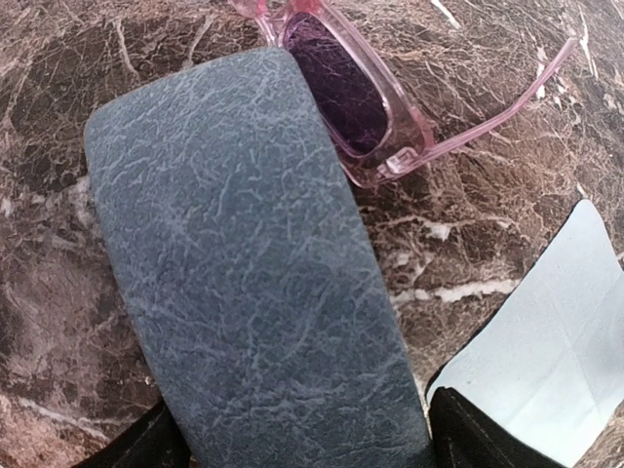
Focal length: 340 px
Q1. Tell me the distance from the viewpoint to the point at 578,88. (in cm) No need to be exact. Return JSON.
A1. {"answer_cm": 14}

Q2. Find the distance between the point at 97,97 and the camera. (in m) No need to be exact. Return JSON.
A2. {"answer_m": 0.11}

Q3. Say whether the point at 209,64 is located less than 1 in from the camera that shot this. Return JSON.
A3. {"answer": false}

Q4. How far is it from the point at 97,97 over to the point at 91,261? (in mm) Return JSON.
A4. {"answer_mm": 66}

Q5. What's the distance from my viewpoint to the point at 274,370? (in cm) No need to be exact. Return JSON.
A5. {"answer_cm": 8}

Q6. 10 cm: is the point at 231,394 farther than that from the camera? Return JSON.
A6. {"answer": false}

